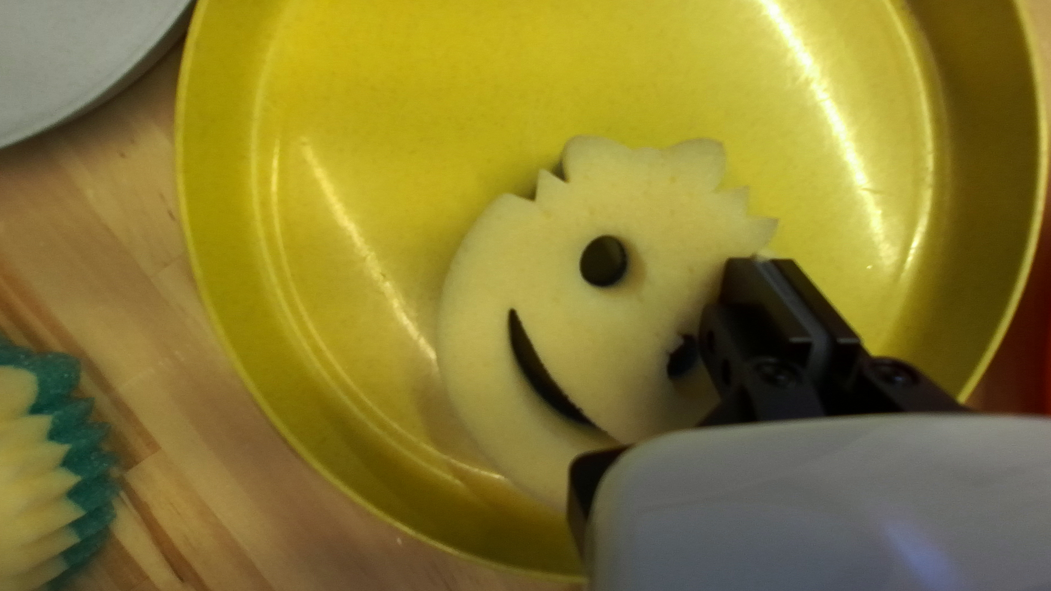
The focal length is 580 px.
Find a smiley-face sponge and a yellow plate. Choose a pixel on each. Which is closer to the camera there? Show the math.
Smiley-face sponge: pixel (525, 274), depth: about 15.7 cm
Yellow plate: pixel (328, 98), depth: about 18.7 cm
Compare the depths: 15.7 < 18.7
Answer: smiley-face sponge
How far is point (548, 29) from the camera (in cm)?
18.4
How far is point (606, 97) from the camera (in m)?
0.19
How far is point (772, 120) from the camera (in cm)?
18.6
